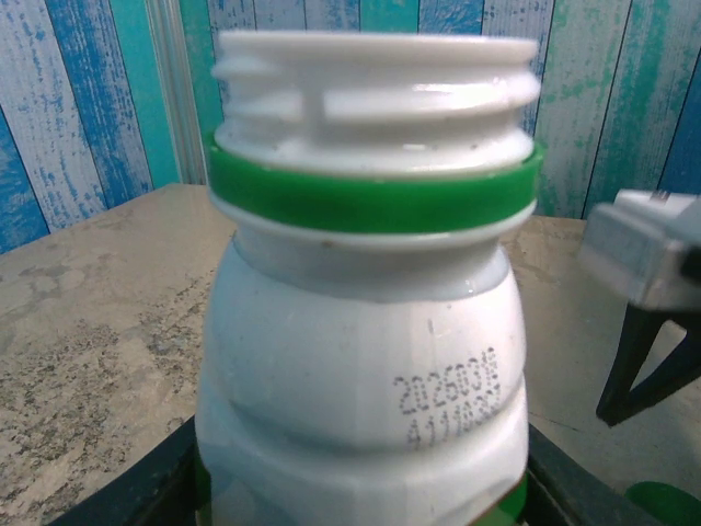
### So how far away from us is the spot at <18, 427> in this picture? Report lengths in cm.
About 25.2 centimeters from the camera.

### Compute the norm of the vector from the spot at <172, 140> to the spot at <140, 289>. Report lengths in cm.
I get 41.5 centimeters.

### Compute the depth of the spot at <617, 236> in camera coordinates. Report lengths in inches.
That's 5.9 inches.

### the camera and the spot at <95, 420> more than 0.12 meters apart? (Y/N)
Y

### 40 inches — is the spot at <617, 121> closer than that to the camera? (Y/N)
Y

